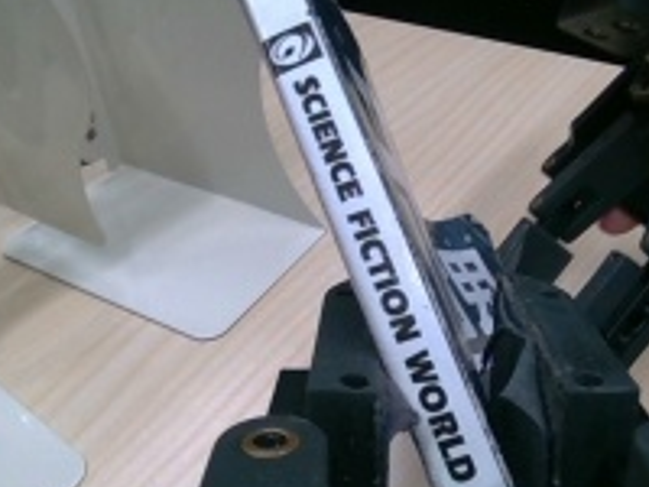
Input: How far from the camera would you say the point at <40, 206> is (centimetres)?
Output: approximately 32.7 centimetres
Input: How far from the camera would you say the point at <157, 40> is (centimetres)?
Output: approximately 33.1 centimetres
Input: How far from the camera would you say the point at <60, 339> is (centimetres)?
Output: approximately 29.8 centimetres
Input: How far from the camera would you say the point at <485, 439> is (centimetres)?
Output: approximately 8.0 centimetres
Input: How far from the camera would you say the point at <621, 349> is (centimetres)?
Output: approximately 19.1 centimetres
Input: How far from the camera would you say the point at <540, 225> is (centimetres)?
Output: approximately 25.2 centimetres
